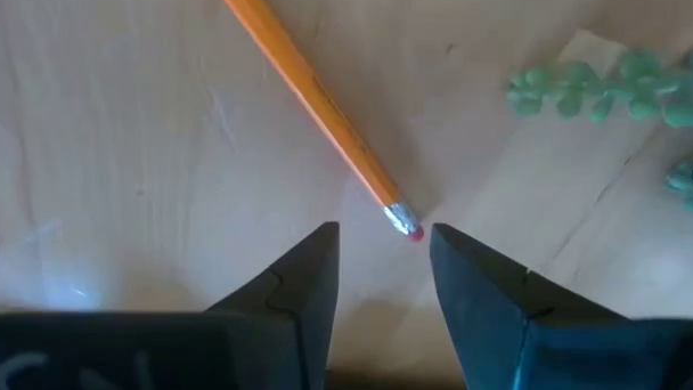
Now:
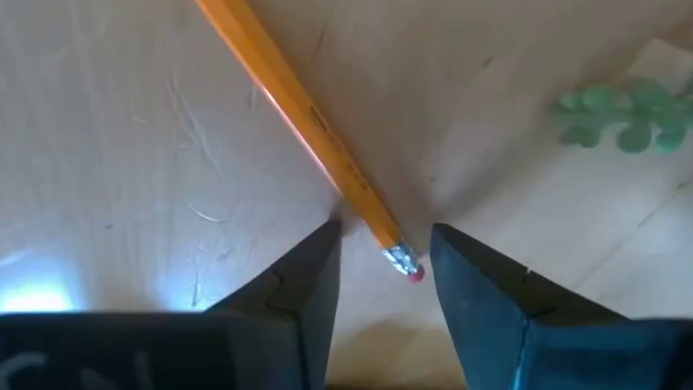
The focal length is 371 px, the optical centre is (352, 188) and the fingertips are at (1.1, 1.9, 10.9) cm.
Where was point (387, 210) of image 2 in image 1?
[384, 171]
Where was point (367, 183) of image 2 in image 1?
[365, 145]
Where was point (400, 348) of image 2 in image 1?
[393, 328]
